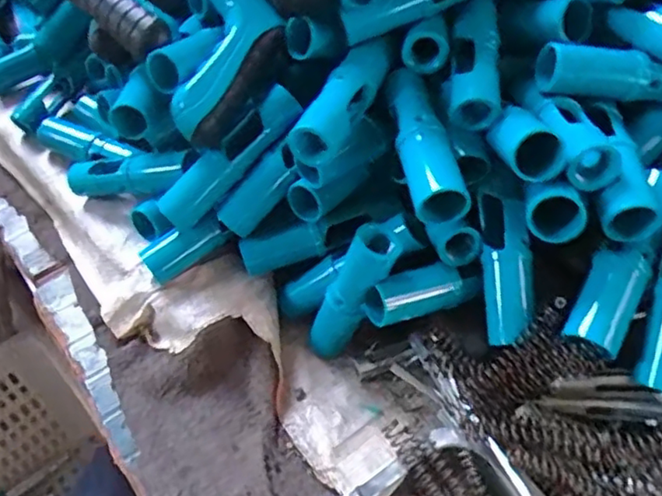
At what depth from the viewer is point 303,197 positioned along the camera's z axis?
42.2 centimetres

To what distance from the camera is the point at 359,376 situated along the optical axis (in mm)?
438

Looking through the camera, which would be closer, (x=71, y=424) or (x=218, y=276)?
(x=218, y=276)

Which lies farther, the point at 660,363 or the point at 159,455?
the point at 159,455

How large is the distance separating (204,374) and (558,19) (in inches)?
13.08

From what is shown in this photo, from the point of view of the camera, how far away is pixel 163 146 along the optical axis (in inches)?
18.33

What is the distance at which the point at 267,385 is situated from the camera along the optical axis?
428 millimetres

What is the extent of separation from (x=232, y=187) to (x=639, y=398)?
0.293 metres

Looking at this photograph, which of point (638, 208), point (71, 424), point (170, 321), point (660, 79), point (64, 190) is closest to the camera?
point (638, 208)

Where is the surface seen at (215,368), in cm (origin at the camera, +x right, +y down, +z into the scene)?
(-8.3, 8.5, 43.3)

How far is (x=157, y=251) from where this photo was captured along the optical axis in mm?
438

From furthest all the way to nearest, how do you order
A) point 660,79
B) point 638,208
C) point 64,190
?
1. point 64,190
2. point 660,79
3. point 638,208

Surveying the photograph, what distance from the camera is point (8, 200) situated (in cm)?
53.9

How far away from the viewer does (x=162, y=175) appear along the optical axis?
44.9 cm

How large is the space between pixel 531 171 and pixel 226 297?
227mm

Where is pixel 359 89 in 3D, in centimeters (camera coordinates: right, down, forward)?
(1.7, -9.8, 37.4)

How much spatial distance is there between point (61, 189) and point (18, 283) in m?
0.820

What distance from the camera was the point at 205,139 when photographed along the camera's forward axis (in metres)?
0.408

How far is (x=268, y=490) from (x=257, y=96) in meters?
0.266

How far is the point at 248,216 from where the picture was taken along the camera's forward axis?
1.400ft

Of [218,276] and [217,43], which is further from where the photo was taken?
[218,276]

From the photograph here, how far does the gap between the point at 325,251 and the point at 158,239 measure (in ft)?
0.403

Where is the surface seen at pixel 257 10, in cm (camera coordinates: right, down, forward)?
(-5.0, -16.2, 40.7)
